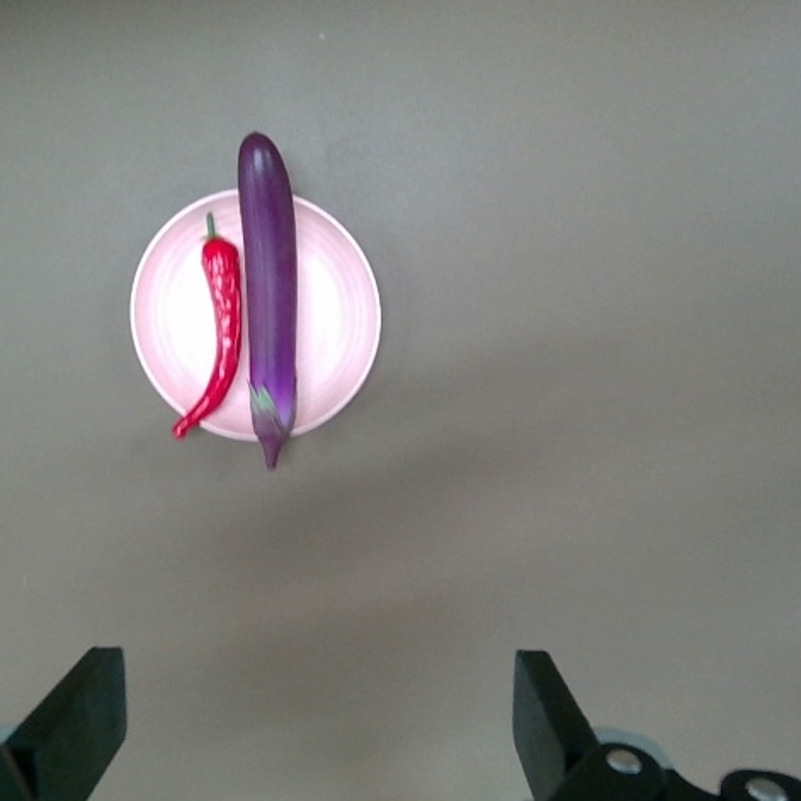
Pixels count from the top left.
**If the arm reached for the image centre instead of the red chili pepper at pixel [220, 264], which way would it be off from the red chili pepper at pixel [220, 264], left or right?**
right

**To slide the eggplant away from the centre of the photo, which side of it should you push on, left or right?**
right

